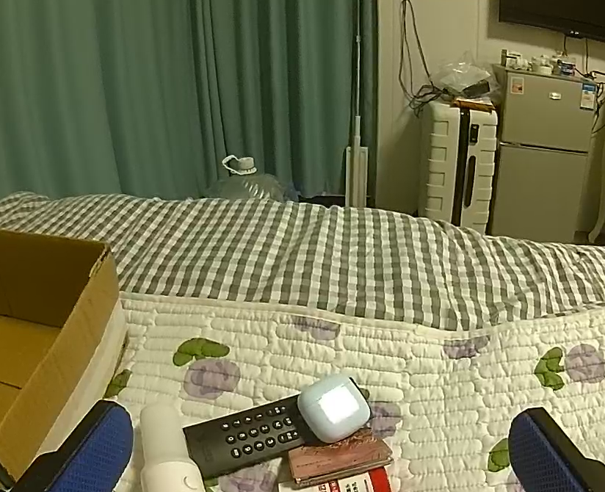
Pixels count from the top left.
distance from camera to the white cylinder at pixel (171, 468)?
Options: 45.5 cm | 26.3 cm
26.3 cm
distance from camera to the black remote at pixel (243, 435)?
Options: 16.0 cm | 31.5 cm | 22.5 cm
31.5 cm
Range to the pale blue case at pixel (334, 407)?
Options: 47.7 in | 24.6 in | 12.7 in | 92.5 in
12.7 in
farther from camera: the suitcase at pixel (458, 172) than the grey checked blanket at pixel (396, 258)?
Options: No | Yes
Yes
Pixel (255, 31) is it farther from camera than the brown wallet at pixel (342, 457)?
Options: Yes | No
Yes
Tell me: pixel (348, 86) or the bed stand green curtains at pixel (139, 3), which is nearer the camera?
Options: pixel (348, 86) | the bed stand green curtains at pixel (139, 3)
the bed stand green curtains at pixel (139, 3)
